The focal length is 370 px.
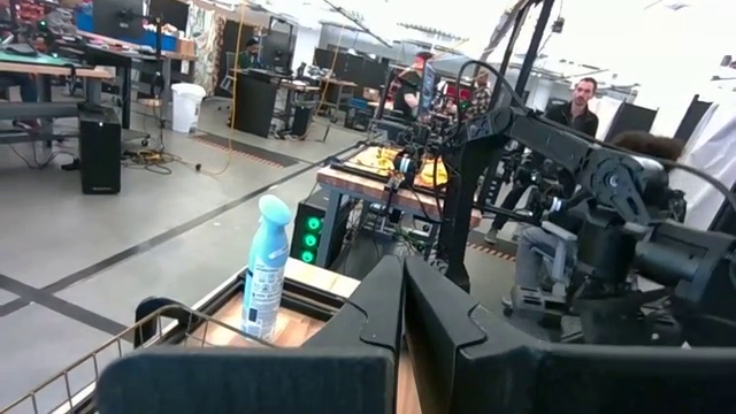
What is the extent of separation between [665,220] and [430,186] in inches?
57.10

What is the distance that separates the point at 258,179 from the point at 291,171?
551mm

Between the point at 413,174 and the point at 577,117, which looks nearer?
the point at 413,174

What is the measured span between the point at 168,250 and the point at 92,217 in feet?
2.255

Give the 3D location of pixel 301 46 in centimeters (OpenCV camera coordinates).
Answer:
(-98.0, -234.6, 531.6)

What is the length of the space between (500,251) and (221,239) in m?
2.436

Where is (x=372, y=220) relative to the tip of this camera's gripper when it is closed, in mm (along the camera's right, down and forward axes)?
(3, 57, 2755)

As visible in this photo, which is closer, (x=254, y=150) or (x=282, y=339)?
(x=282, y=339)

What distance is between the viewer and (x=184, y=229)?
2.736 metres

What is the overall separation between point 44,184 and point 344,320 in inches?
150.92

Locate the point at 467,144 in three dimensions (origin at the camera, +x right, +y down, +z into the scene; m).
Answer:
(0.157, -0.107, 0.602)

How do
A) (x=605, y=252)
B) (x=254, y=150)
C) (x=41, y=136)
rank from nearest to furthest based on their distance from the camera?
(x=605, y=252) → (x=41, y=136) → (x=254, y=150)

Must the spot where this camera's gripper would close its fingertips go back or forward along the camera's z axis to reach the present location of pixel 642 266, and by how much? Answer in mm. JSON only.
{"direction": "forward", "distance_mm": 288}

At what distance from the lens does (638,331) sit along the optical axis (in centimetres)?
40.5

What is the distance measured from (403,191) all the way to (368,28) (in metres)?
4.090

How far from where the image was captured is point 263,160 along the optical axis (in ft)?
15.884

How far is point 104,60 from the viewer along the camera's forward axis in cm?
348.0

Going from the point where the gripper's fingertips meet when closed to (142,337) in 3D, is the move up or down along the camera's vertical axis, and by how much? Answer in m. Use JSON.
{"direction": "down", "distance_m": 0.175}

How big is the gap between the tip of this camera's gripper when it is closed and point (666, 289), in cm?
42.8

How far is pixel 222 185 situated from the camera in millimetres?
3727

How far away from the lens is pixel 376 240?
9.237 feet

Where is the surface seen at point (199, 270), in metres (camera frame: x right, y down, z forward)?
(-1.054, 0.374, 2.289)

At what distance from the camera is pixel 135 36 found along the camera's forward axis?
3.917 m

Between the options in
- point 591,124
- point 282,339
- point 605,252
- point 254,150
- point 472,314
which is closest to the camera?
point 472,314

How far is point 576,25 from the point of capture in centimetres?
447.7

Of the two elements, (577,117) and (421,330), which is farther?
(577,117)

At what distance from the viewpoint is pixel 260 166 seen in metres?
4.628
